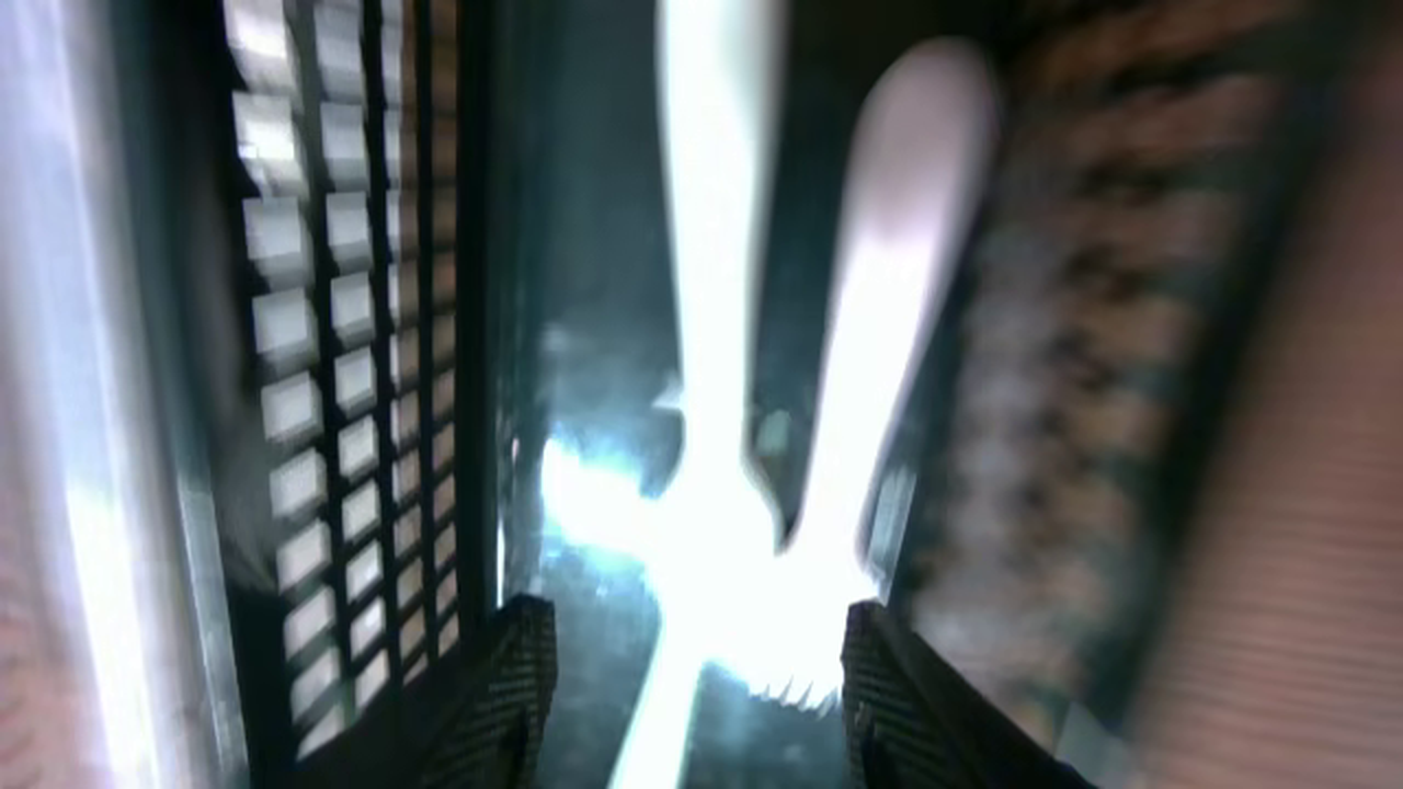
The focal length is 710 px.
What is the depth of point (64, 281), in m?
0.166
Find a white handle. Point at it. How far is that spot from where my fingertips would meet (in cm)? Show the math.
Where the fingertips would meet: pixel (693, 653), depth: about 9.5 cm
White handle: pixel (928, 110), depth: about 14.3 cm
Ahead = object depth - fingertip depth = 14.3 - 9.5 = 4.8 cm
Right of the fingertips: about 4.7 cm
Down from the fingertips: about -9.2 cm
Total distance = sqrt(ahead^2 + right^2 + down^2) = sqrt(4.8^2 + 4.7^2 + (-9.2)^2) = 11.4 cm
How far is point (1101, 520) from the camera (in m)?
0.172
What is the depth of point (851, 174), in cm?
14.9
